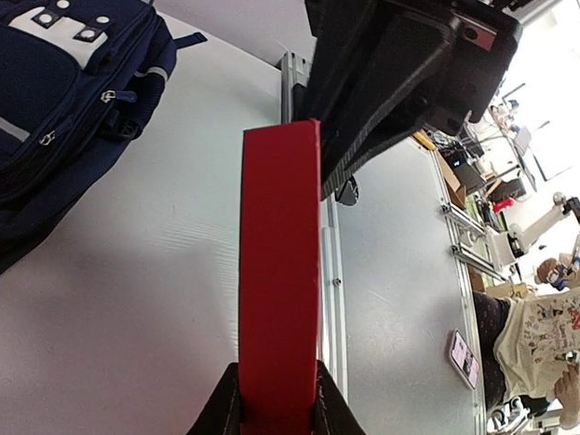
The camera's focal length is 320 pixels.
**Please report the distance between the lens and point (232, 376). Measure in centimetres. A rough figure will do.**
8cm

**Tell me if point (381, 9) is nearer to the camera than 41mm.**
No

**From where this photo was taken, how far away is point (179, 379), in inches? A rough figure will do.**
11in

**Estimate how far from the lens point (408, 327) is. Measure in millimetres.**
505mm

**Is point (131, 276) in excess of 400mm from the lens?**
No

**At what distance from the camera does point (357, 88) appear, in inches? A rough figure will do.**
4in

